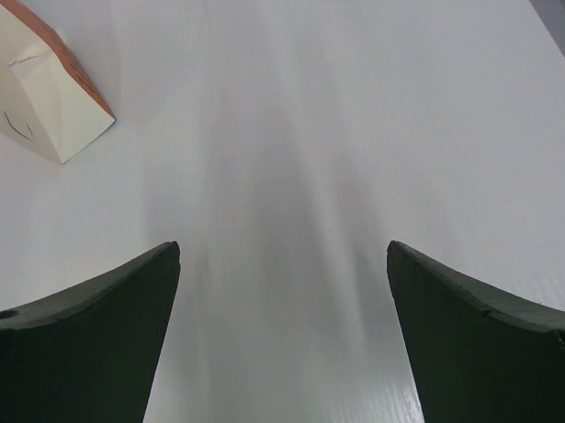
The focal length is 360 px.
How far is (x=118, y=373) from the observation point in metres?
0.10

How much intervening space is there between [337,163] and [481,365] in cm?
16.8

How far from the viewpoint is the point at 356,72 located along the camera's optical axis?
252 millimetres

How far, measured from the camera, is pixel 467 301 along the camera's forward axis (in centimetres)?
8.5

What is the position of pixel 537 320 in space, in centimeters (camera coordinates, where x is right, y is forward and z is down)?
(5.0, 7.0, 2.1)

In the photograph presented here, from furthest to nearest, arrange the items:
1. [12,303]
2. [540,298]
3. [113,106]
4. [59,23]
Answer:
[59,23]
[113,106]
[12,303]
[540,298]

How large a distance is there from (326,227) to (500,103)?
137mm

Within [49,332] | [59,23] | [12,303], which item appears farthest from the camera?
[59,23]

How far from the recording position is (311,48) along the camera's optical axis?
0.869 feet

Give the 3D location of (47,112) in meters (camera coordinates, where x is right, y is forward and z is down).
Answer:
(-0.165, 0.249, -0.069)

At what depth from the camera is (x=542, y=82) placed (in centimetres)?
22.5

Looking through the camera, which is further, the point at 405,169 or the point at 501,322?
the point at 405,169

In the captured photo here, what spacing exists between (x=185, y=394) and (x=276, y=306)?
0.07 meters

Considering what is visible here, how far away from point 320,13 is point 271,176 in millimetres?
138

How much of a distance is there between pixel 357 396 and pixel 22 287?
234 mm

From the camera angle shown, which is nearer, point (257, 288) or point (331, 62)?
point (257, 288)

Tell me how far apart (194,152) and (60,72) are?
102 millimetres

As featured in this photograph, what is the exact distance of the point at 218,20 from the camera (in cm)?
28.9

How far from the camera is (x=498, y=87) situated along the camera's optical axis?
22.9 cm

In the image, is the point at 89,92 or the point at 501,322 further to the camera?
the point at 89,92

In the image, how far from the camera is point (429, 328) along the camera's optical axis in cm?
10.6

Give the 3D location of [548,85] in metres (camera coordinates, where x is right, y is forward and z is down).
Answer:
(0.168, 0.224, -0.080)

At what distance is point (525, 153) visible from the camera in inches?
8.41
